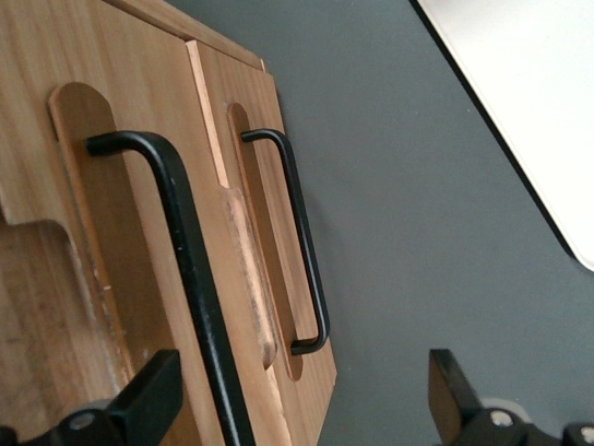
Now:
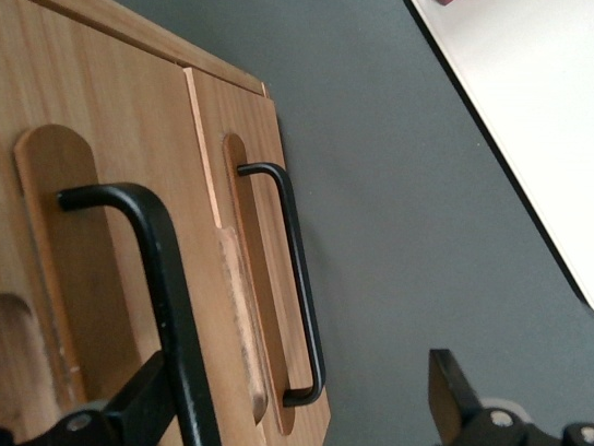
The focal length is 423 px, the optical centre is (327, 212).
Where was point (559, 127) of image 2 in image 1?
[545, 90]
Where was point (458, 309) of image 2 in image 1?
[453, 269]
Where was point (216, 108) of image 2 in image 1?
[218, 79]
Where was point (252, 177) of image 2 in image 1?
[255, 144]
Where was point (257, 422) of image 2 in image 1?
[266, 366]
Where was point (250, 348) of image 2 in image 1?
[259, 301]
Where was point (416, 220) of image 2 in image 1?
[411, 185]
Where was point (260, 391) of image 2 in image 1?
[270, 341]
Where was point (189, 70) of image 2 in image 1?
[193, 43]
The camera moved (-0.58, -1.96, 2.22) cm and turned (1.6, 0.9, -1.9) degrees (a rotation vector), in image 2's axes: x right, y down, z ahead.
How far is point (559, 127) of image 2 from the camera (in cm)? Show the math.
Same point in image 1: (545, 90)
Lens distortion: small
With the camera's turn undone = (545, 90) rotated by (-1.6, -0.9, 1.9) degrees = (539, 111)
Disparity in x = 539 - 559 = -20 px
Pixels from centre = 539 - 327 = 212 px
Depth = (focal length · move right - pixels from centre · move ahead) / disparity = (423 · (-0.58) - 212 · 2.22) / (-20) = (-245.34 - 470.64) / (-20) = -715.98 / (-20) = 35.8 cm
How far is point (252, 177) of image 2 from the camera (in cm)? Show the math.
Same point in image 1: (255, 144)
Lens distortion: small
With the camera's turn undone = (255, 144) rotated by (-1.6, -0.9, 1.9) degrees = (251, 153)
Disparity in y = 153 - 177 = -24 px
Pixels from centre = 153 - 212 = -59 px
Depth = (focal length · move down - pixels from centre · move ahead) / disparity = (423 · (-1.96) - (-59) · 2.22) / (-24) = (-829.08 - (-130.98)) / (-24) = -698.1 / (-24) = 29.1 cm
